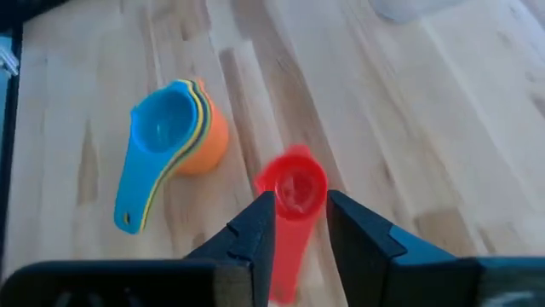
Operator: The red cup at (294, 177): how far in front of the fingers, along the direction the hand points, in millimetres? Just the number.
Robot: 139
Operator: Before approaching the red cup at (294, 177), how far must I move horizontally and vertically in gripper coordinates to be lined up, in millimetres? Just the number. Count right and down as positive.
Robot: (4, 55)
